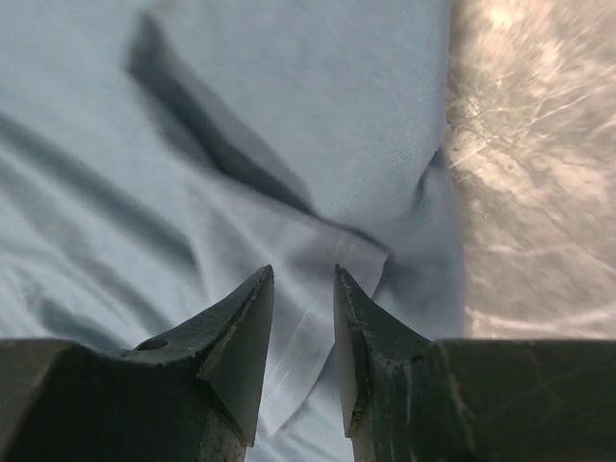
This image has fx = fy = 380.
| the point at (414, 183) depth value (inches) | 5.6 |
| distance from camera to the point at (299, 88) (inches) | 5.7 |
| proximity winner the point at (162, 280) vs the point at (484, 228) | point at (484, 228) |
